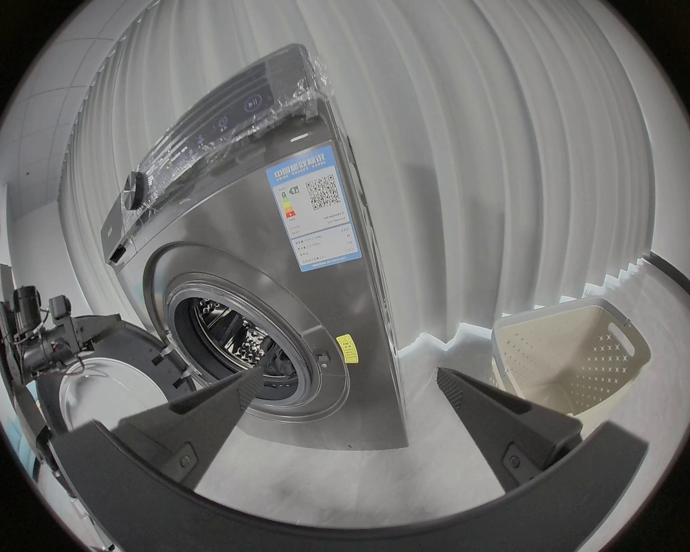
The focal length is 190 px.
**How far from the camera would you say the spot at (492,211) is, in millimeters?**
498

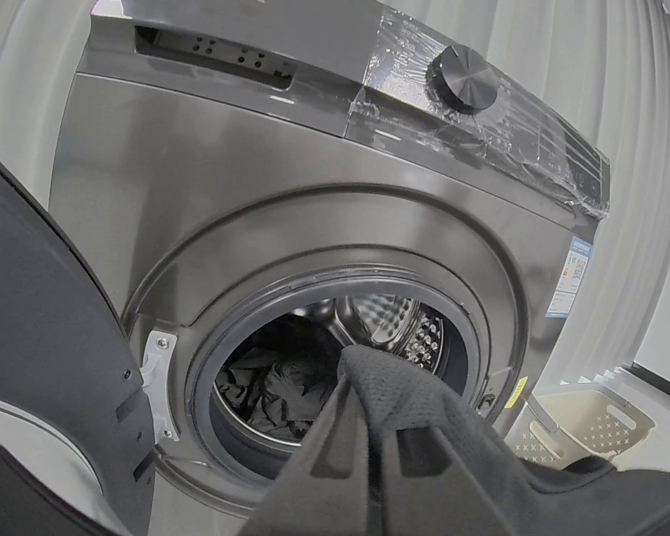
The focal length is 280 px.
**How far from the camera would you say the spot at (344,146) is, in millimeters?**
183

